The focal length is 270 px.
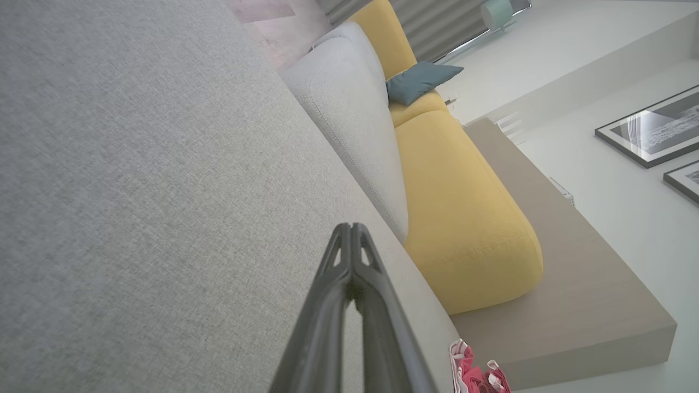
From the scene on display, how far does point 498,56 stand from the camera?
2451mm

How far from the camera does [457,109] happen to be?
2.12m

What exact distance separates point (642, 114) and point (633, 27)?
28.51 inches

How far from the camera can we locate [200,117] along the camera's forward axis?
0.21m

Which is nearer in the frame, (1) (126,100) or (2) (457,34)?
(1) (126,100)

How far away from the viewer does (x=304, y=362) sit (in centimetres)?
5.3

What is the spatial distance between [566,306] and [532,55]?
2147 millimetres

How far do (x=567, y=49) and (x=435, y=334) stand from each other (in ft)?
7.89

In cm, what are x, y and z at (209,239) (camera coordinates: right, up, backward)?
(-9.1, -2.0, -17.3)

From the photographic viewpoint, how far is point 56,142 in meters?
0.12

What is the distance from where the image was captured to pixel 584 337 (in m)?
0.72

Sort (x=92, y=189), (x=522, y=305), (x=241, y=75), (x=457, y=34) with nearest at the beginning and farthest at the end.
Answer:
(x=92, y=189), (x=241, y=75), (x=522, y=305), (x=457, y=34)

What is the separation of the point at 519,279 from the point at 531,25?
9.741 feet

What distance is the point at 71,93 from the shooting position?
136 millimetres

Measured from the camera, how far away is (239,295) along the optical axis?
0.581 ft

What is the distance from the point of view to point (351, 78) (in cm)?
90.0

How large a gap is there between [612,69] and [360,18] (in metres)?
2.00

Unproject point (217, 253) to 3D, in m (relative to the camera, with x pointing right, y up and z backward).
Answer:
(-0.087, -0.030, -0.175)

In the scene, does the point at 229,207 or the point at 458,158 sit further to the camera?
the point at 458,158

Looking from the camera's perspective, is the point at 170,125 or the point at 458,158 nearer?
the point at 170,125

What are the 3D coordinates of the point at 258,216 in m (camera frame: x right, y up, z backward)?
(-0.074, -0.007, -0.218)

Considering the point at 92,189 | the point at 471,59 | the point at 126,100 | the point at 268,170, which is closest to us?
the point at 92,189

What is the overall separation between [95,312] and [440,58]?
4.03 m
